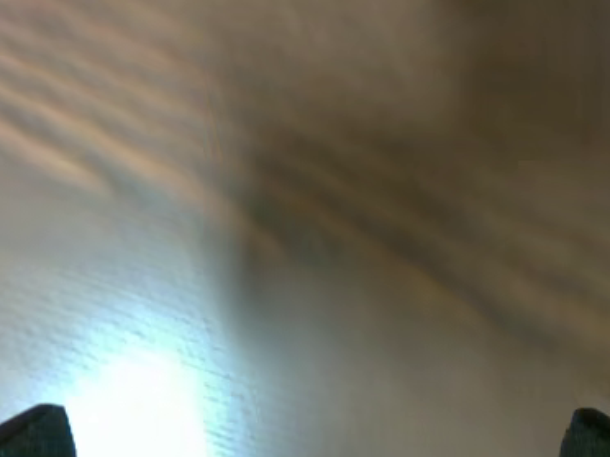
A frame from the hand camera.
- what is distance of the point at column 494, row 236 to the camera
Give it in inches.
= 6.7
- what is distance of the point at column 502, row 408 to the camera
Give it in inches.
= 6.8
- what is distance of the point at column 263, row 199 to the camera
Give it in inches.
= 6.6
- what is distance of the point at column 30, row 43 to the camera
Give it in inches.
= 6.5
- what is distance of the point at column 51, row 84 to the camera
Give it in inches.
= 6.5
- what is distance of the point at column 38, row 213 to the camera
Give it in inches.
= 6.6
